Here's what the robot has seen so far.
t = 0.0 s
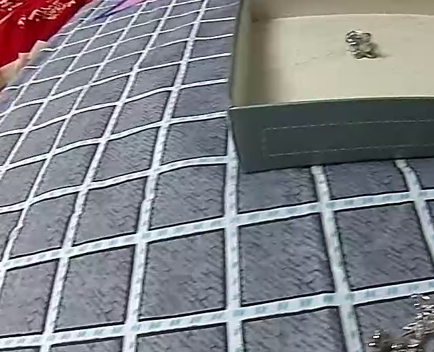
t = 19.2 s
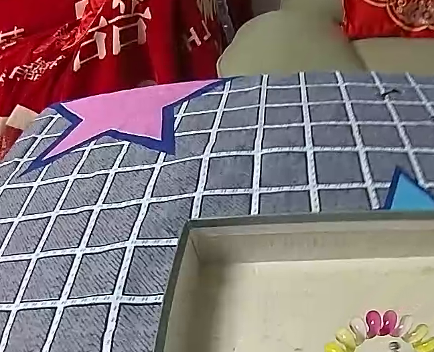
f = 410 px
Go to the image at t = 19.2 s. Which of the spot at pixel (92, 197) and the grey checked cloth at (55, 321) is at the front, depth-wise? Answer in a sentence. When the spot at pixel (92, 197) and the grey checked cloth at (55, 321) are compared by distance to the camera, the closer is the grey checked cloth at (55, 321).
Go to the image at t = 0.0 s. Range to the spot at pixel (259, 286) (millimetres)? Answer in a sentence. The spot at pixel (259, 286) is at a depth of 144 mm.
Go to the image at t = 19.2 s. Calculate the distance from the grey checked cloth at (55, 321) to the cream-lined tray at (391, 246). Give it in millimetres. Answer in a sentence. The distance of the grey checked cloth at (55, 321) from the cream-lined tray at (391, 246) is about 199 mm.
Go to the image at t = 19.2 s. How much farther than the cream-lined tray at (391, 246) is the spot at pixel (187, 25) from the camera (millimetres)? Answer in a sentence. The front-to-back separation from the cream-lined tray at (391, 246) back to the spot at pixel (187, 25) is 592 mm.
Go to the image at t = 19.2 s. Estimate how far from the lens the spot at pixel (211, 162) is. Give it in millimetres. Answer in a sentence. The picture puts the spot at pixel (211, 162) at a depth of 320 mm.
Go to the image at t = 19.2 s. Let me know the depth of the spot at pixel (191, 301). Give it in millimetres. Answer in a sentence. From where the picture was taken, the spot at pixel (191, 301) is about 201 mm away.
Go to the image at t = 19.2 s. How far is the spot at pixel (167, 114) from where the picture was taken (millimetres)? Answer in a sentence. Along the camera's viewing axis, the spot at pixel (167, 114) is 403 mm out.
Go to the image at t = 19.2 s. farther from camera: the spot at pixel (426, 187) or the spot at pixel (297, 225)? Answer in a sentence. In terms of distance to the camera, between the spot at pixel (426, 187) and the spot at pixel (297, 225) the larger belongs to the spot at pixel (426, 187).
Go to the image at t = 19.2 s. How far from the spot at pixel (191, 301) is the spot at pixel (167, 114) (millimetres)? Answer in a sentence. Going straight from the spot at pixel (167, 114) to the spot at pixel (191, 301) covers 239 mm.
